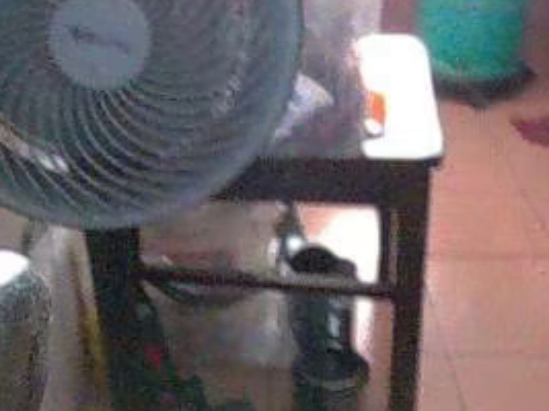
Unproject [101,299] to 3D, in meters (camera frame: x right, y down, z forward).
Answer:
(-0.144, 0.078, 0.698)

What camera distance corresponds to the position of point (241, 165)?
534mm

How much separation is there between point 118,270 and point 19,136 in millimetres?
197

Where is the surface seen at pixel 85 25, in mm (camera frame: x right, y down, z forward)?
(-109, -103, 491)

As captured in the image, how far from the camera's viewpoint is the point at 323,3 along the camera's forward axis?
83.4cm

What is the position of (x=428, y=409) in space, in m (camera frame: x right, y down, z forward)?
(0.217, 0.289, 1.177)

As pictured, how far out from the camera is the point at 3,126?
50.7 cm

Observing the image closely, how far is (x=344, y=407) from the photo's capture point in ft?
3.103

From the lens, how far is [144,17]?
1.631 feet

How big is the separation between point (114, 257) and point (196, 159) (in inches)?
7.18

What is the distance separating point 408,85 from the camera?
3.630 feet

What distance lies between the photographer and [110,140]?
0.518m

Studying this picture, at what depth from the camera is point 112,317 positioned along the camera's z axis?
2.324 ft

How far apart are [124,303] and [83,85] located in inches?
9.93

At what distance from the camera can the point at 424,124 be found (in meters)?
0.993

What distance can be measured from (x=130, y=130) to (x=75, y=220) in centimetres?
6.6
